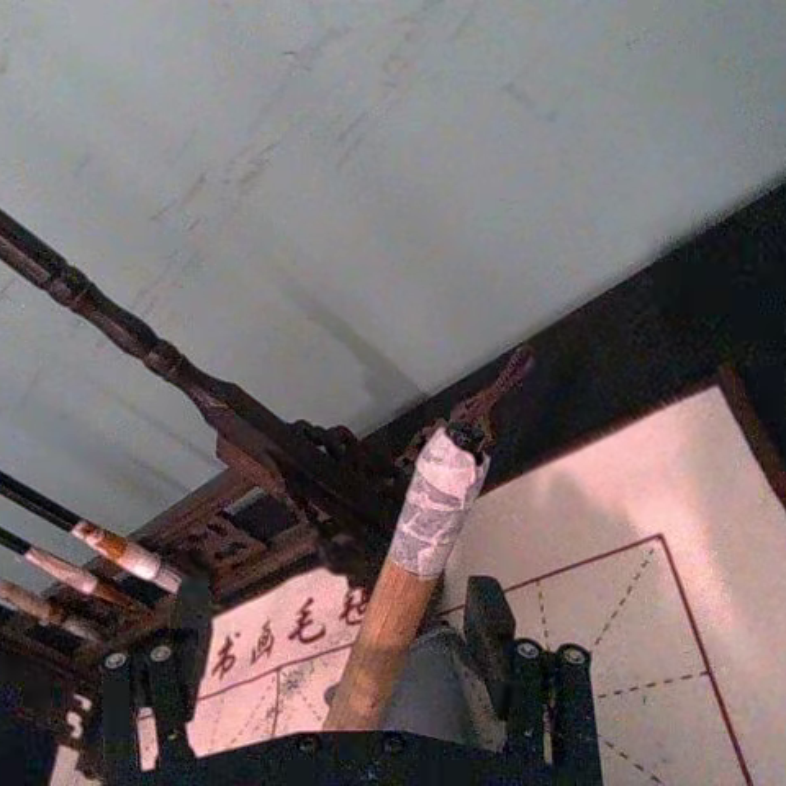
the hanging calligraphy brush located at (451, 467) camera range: 134mm
